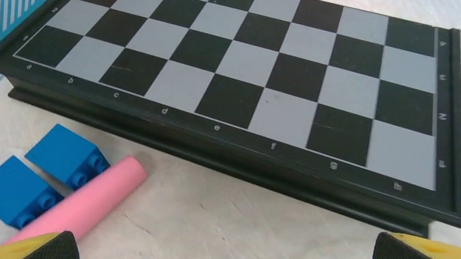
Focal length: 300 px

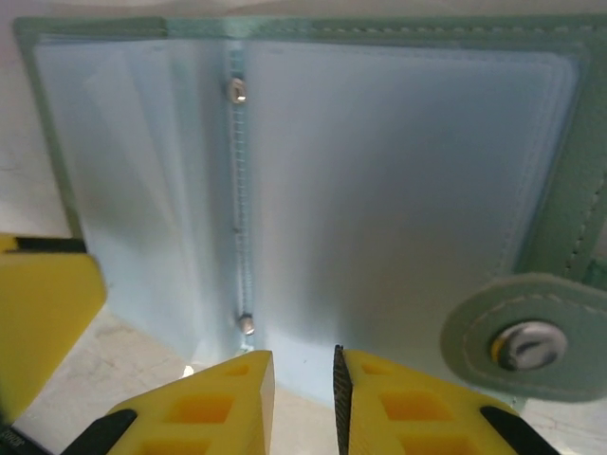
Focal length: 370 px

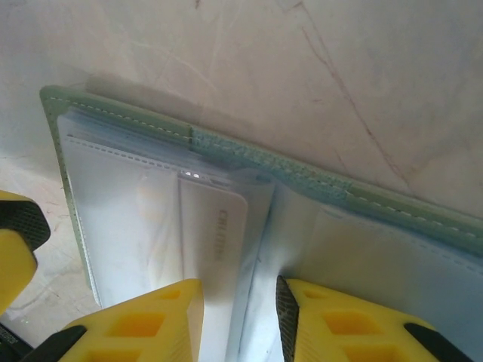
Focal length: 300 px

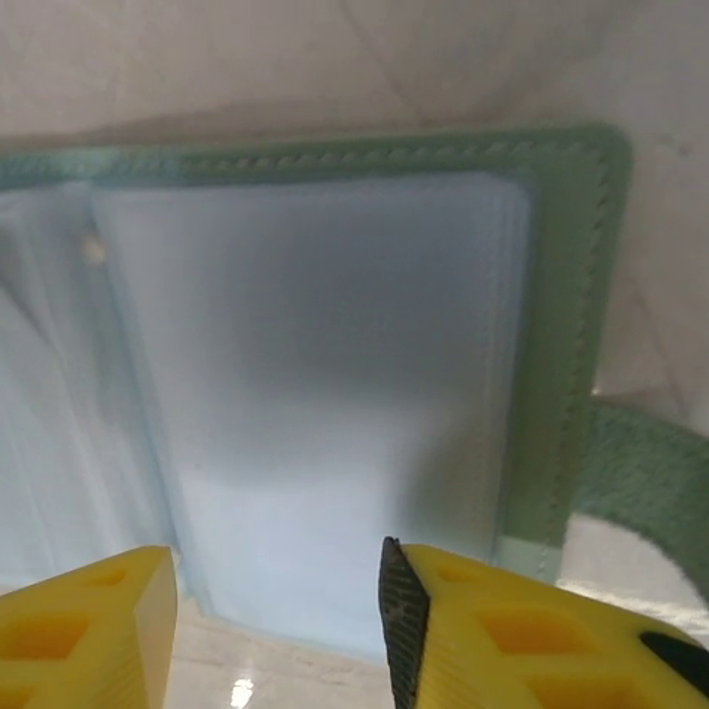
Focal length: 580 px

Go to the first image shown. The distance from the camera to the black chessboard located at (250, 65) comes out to 236 millimeters.
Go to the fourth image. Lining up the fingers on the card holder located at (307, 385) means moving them 4 millimeters right and 27 millimeters up.
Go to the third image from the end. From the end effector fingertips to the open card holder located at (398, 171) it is 53 millimeters.
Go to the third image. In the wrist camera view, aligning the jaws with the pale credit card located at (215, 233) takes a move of 8 millimeters left and 22 millimeters up.
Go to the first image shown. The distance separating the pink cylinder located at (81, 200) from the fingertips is 136 millimeters.
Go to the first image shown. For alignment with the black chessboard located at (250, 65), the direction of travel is right.
